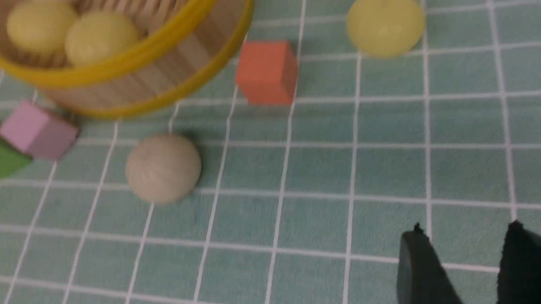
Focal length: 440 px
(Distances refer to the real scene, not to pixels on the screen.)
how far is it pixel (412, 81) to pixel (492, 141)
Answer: approximately 71 millimeters
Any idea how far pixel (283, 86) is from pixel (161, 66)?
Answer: approximately 93 millimeters
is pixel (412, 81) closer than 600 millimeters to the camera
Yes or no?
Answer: yes
